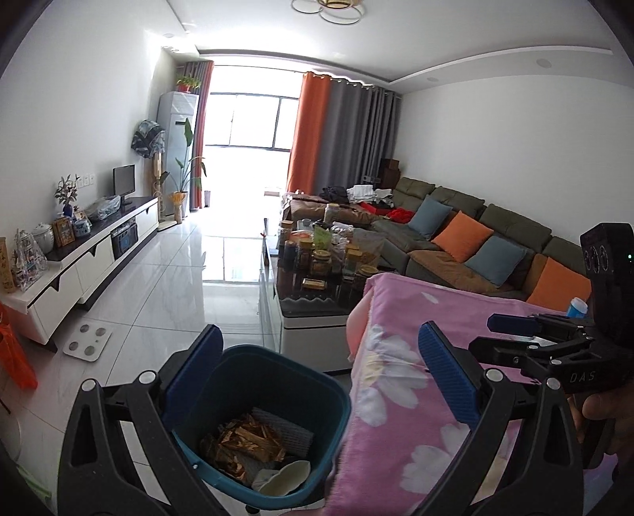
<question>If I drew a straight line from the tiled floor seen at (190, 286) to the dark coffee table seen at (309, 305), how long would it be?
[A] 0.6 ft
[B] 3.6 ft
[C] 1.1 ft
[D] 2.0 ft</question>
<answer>[B] 3.6 ft</answer>
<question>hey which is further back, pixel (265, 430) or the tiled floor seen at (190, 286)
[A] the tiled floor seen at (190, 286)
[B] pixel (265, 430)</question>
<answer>[A] the tiled floor seen at (190, 286)</answer>
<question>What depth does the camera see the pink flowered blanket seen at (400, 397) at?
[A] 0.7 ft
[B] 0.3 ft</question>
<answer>[A] 0.7 ft</answer>
